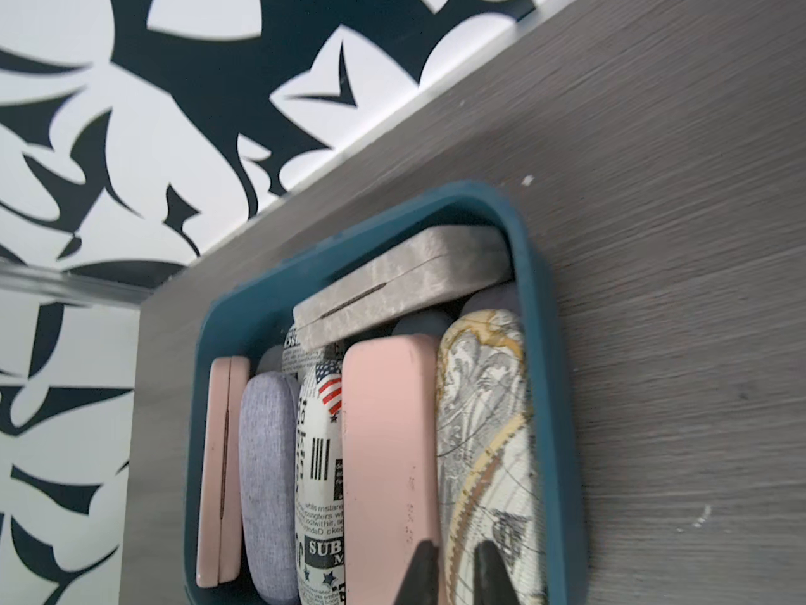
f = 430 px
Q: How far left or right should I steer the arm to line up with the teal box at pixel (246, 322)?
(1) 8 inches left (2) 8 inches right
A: (1)
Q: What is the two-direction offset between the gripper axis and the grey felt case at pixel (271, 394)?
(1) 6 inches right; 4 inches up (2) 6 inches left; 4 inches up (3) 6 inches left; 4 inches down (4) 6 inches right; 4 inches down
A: (3)
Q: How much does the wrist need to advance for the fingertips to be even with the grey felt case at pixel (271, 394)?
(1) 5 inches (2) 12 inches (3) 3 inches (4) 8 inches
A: (4)
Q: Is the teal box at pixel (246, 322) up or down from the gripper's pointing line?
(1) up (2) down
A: (2)
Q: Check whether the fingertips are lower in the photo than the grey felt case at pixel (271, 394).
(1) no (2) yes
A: (2)
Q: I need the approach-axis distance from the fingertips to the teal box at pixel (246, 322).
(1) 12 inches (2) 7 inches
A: (1)
